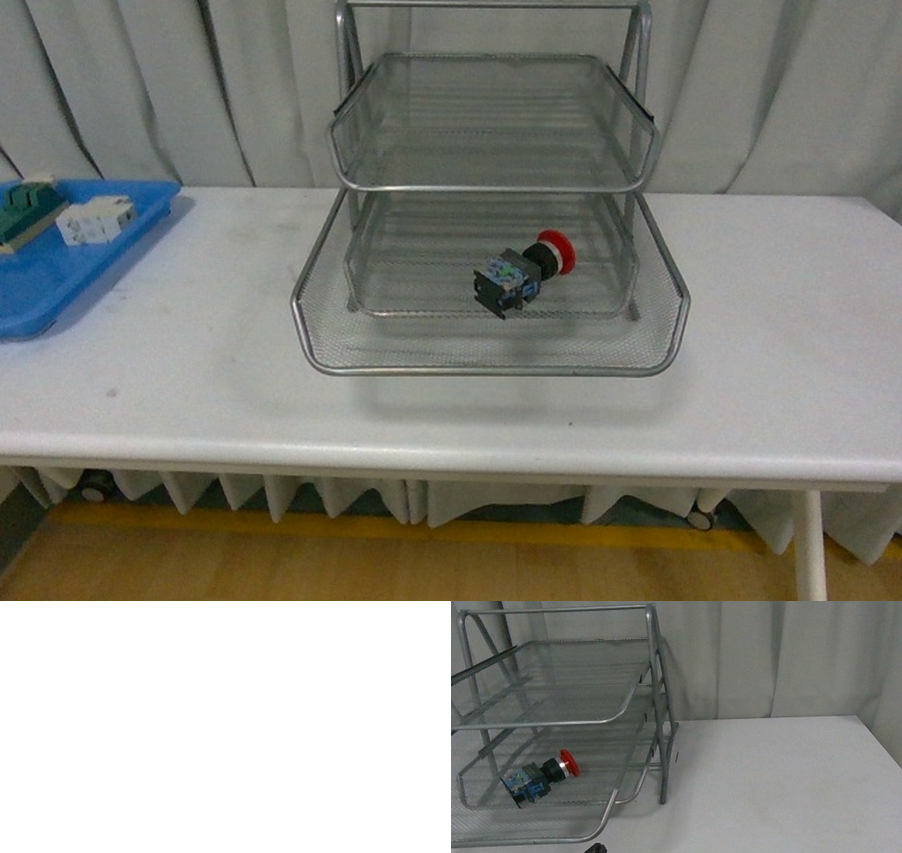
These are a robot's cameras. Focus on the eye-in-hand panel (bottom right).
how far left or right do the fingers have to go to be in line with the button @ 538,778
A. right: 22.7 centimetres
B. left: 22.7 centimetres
B. left: 22.7 centimetres
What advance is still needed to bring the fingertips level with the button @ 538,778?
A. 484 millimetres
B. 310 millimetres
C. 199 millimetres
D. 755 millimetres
B. 310 millimetres
